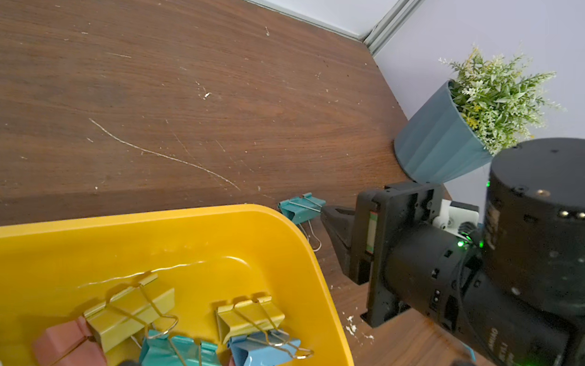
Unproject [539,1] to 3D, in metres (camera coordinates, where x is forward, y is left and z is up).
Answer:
(0.518, -0.405, 0.280)

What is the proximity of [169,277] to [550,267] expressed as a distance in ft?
0.772

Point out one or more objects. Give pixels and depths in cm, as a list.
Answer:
- storage box [134, 219]: 18.8 cm

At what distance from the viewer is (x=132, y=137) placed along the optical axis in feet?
0.940

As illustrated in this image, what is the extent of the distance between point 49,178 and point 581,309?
32.5cm

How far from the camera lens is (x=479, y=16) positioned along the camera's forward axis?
1.897 feet

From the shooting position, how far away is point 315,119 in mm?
463

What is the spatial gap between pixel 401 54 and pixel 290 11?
0.261 metres

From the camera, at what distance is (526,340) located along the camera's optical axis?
6.05 inches

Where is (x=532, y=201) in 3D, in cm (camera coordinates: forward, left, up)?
(12.2, -9.4, -0.7)

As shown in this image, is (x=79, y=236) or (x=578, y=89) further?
(x=578, y=89)

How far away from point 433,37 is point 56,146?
0.658m

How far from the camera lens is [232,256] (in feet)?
0.918

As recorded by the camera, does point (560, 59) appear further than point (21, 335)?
Yes

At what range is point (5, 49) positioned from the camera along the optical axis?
10.28 inches

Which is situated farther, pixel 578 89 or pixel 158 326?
pixel 578 89

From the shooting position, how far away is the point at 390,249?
0.219m

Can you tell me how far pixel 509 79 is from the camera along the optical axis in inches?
17.13
